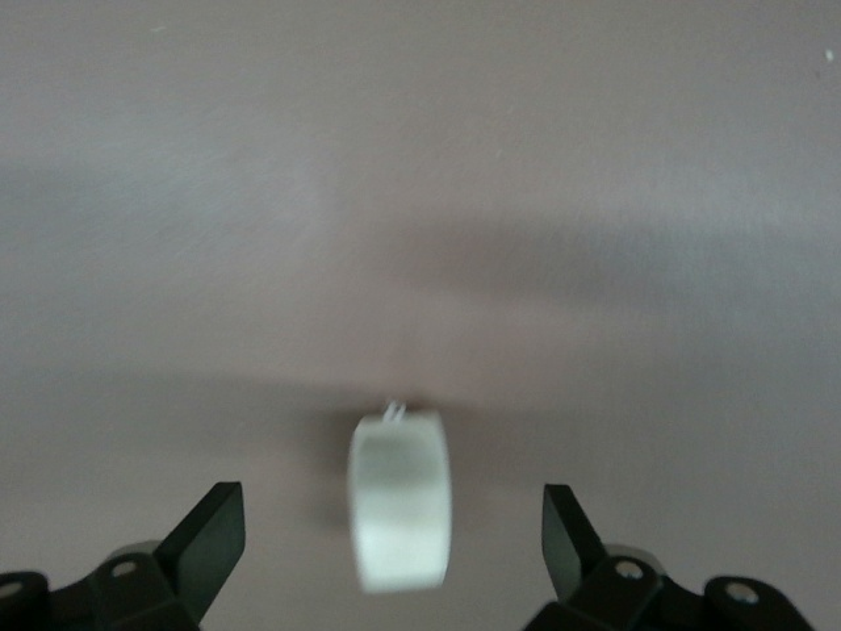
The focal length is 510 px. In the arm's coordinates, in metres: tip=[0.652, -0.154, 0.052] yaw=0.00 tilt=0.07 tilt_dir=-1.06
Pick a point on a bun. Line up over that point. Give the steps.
Bun: at (401, 500)
Where the gripper would land: (394, 481)
Gap right in the image: about 0.003 m
Gap up in the image: about -0.006 m
Image right, in the arm's axes = (cos(yaw), sin(yaw)) = (cos(0.00), sin(0.00)) = (1.000, 0.000)
Image up, in the arm's axes = (-sin(yaw), cos(yaw)) = (0.000, 1.000)
Move = gap right * image right + gap up * image up = 0.003 * (1.000, 0.000) + (-0.006) * (0.000, 1.000) = (0.003, -0.006) m
Target = tip + move = (0.652, -0.154) + (0.003, -0.006) = (0.655, -0.160) m
Length of the move = sqrt(0.003^2 + (-0.006)^2) = 0.007 m
Lined up before the move (within 0.02 m)? 0.007 < 0.02, so yes
